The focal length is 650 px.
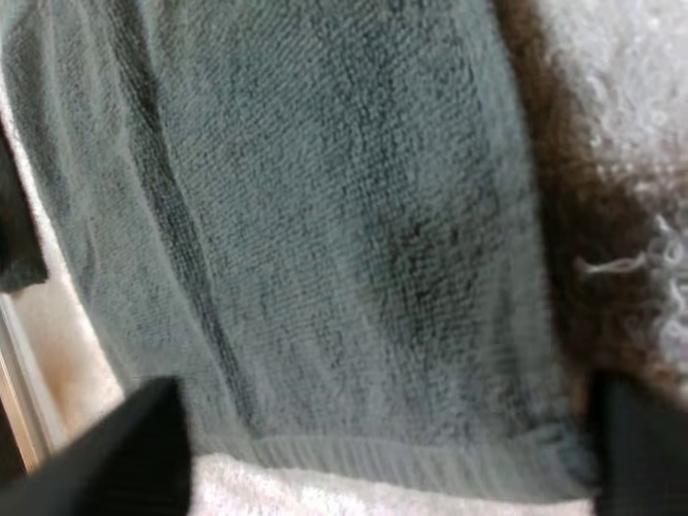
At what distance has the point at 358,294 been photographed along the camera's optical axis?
0.170 m

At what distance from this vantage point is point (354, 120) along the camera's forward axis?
0.505ft

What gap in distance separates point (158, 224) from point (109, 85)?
5.1 cm

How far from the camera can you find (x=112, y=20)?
217mm

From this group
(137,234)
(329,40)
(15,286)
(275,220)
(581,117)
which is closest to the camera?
(581,117)

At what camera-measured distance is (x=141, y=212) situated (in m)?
0.253

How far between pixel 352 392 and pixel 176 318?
0.358 ft

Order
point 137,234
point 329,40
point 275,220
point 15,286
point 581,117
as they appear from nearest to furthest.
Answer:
point 581,117 < point 329,40 < point 275,220 < point 137,234 < point 15,286

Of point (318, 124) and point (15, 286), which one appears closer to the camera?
point (318, 124)

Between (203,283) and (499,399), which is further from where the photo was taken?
(203,283)

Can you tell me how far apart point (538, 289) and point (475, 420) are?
0.036 meters

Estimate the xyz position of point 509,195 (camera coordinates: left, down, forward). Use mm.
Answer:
(-30, -14, 127)

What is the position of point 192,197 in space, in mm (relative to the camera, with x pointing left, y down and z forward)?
(53, -24, 219)

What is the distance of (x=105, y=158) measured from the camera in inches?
10.26

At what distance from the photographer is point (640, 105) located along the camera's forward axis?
0.365 ft

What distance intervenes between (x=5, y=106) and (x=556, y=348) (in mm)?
317

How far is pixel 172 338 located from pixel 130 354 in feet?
0.194

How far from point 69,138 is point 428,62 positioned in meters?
0.202

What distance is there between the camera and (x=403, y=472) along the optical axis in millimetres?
181

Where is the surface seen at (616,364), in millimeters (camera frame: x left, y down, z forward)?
(-53, 19, 131)

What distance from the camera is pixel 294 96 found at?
16.6 cm

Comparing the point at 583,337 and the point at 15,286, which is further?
the point at 15,286

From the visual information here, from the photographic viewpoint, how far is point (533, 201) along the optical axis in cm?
12.9
